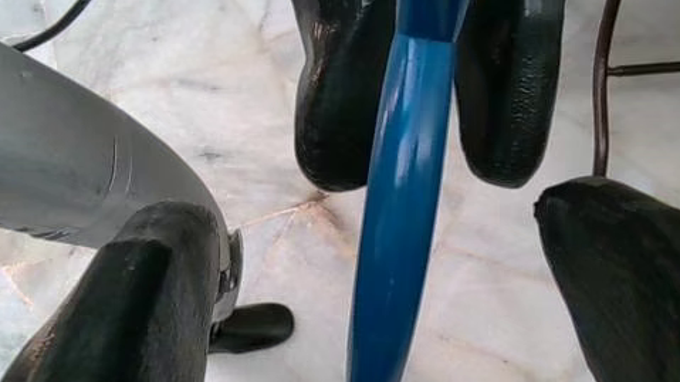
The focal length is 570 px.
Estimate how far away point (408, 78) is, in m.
0.08
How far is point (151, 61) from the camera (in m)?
1.09
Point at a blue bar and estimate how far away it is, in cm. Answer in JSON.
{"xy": [396, 262], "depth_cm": 8.3}
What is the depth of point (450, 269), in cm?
89.9
